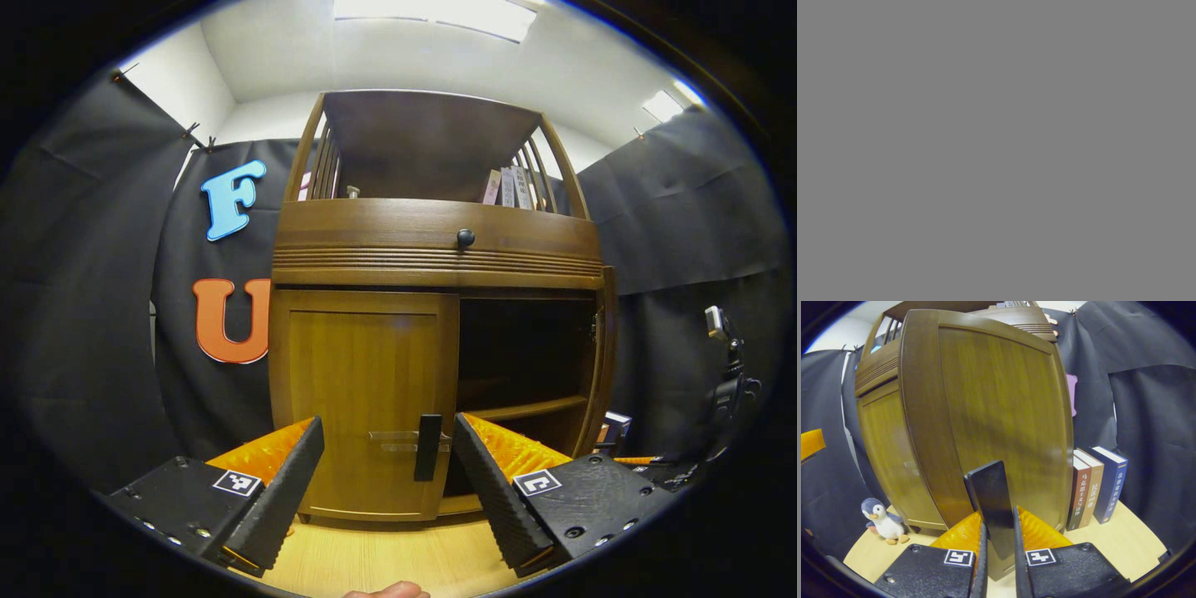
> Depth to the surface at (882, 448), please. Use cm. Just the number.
33.1
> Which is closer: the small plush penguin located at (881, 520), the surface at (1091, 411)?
small plush penguin located at (881, 520)
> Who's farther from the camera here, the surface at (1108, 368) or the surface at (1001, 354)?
surface at (1108, 368)
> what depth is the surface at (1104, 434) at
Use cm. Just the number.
88.2
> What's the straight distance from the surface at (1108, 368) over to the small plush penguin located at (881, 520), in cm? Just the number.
150.9
